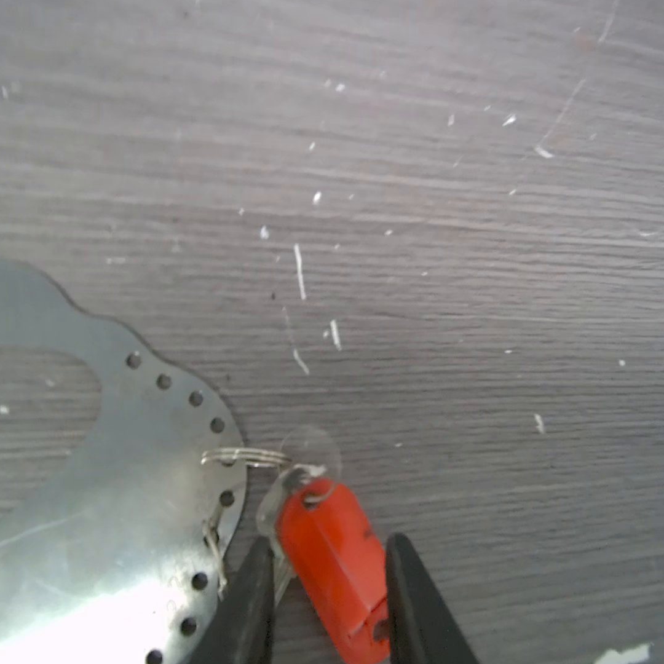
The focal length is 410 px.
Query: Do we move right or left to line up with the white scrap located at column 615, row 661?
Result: Right
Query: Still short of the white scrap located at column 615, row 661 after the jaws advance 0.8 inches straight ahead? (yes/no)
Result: No
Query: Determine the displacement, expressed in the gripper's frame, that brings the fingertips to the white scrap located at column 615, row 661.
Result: Right by 3.3 inches, down by 2.2 inches, forward by 0.3 inches
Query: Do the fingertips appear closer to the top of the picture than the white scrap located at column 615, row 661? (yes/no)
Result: Yes
